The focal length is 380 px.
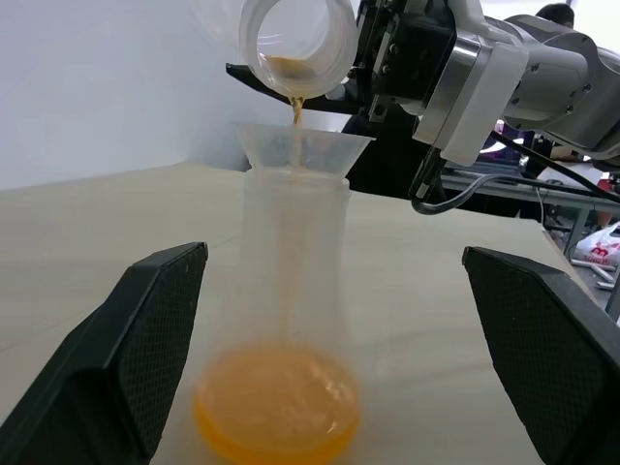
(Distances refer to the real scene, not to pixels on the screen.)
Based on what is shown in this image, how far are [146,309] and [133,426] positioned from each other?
19mm

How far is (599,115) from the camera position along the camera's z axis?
0.237 metres

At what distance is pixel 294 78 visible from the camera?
0.604ft

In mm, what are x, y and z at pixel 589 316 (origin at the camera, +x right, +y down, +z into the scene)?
(47, 14, 63)

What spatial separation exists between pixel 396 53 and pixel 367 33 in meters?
0.037

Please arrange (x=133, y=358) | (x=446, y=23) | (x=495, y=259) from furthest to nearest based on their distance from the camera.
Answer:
1. (x=446, y=23)
2. (x=495, y=259)
3. (x=133, y=358)

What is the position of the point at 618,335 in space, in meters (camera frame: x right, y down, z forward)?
(0.050, 0.016, 0.060)

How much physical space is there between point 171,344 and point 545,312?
0.071m

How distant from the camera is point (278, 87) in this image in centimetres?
18.5

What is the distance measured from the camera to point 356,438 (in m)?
0.202

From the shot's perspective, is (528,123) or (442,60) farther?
(528,123)

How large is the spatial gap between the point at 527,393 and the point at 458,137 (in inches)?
4.87

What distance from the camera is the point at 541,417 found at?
0.069 meters

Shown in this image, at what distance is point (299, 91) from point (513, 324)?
14.5 cm

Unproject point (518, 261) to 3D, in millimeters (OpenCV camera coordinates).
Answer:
(46, 6, 83)

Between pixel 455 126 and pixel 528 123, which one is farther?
pixel 528 123

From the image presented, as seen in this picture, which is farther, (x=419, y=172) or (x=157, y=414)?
(x=419, y=172)

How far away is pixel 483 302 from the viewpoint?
9.1 centimetres

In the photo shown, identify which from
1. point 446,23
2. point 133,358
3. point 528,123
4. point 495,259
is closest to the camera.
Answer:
point 133,358

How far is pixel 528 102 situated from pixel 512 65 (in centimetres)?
7.8

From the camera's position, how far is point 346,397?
0.227 meters

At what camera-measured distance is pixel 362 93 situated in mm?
211

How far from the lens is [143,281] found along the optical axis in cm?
7.0
